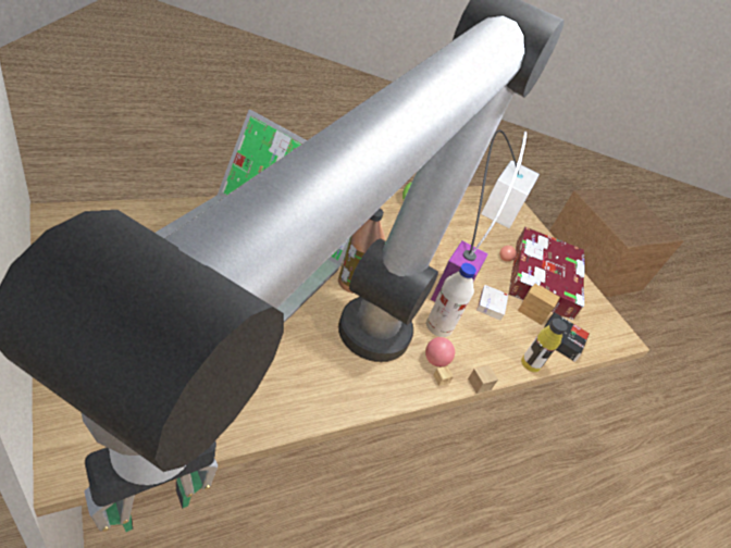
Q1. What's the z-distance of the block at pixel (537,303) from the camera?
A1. About 117.3 centimeters.

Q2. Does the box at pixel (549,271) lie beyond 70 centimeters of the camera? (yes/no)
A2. Yes.

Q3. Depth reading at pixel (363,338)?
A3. About 100.6 centimeters.

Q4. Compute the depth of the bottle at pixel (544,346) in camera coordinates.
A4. About 104.0 centimeters.

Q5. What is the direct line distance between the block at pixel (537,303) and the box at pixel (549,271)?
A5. About 12.4 centimeters.

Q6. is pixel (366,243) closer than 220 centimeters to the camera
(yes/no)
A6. Yes.

